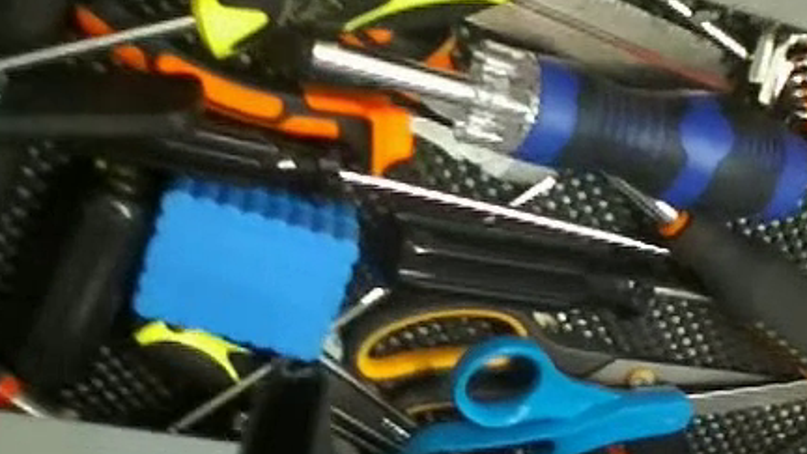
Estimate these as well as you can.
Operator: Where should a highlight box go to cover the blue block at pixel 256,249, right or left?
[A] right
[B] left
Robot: B
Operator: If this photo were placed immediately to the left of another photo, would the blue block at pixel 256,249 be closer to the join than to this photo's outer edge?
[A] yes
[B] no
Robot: B
